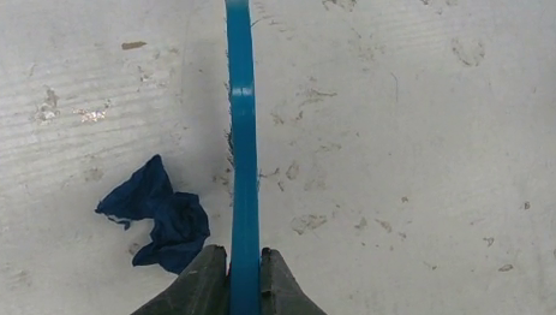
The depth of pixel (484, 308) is 347 mm.
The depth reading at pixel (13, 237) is 263 mm.
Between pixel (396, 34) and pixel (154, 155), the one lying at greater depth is pixel (396, 34).
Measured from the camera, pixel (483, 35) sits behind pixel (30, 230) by 81 mm.
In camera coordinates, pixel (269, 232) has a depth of 303 mm.
